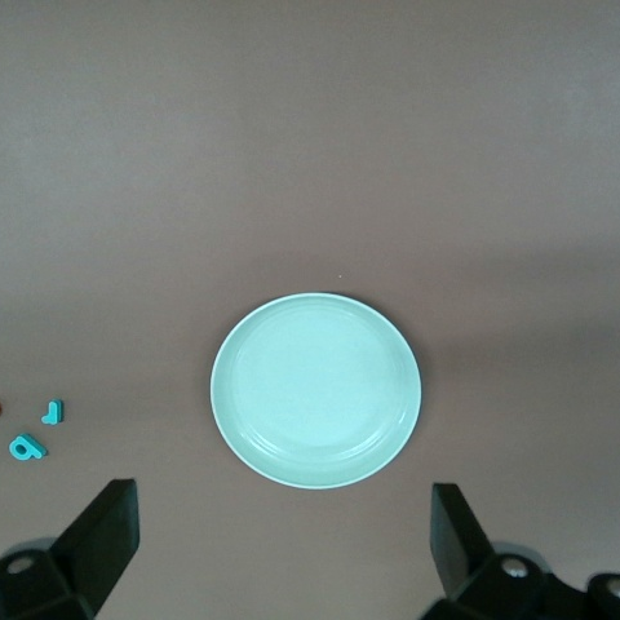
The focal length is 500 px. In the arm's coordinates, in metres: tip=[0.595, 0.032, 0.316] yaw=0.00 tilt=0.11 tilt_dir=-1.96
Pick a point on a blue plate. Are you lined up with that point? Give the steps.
Blue plate: pixel (317, 393)
Where the gripper would land: (320, 304)
Error right in the picture ≈ -0.006 m
Error up in the picture ≈ -0.091 m
Picture right, in the arm's axes = (cos(yaw), sin(yaw)) = (cos(0.00), sin(0.00)) = (1.000, 0.000)
Picture up, in the arm's axes = (-sin(yaw), cos(yaw)) = (0.000, 1.000)
Move = error right × picture right + error up × picture up = -0.006 × (1.000, 0.000) + (-0.091) × (0.000, 1.000) = (-0.006, -0.091) m
New position = tip + move = (0.595, 0.032) + (-0.006, -0.091) = (0.589, -0.059) m
Length of the move = √((-0.006)² + (-0.091)²) = 0.091 m
Lined up (within 0.02 m)? 0.091 ≥ 0.02, so no
